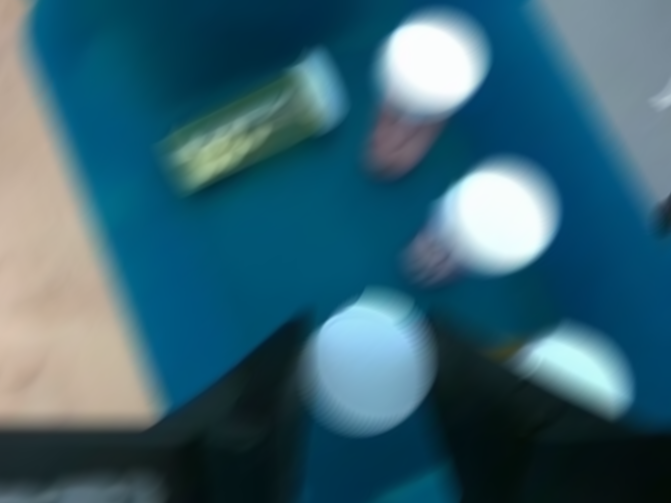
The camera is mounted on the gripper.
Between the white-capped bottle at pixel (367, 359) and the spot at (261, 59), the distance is 13.2 centimetres.
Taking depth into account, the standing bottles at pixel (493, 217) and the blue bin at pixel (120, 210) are 9.5 centimetres apart.
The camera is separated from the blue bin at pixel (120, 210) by 11.6 centimetres.
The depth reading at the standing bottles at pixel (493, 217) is 11.1 centimetres.
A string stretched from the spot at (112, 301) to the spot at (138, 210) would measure 5.4 centimetres.
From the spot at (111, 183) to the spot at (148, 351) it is 4.7 centimetres.
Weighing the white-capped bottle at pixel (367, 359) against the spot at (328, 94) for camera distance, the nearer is the white-capped bottle at pixel (367, 359).
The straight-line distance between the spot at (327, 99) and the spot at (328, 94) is 0.2 centimetres.
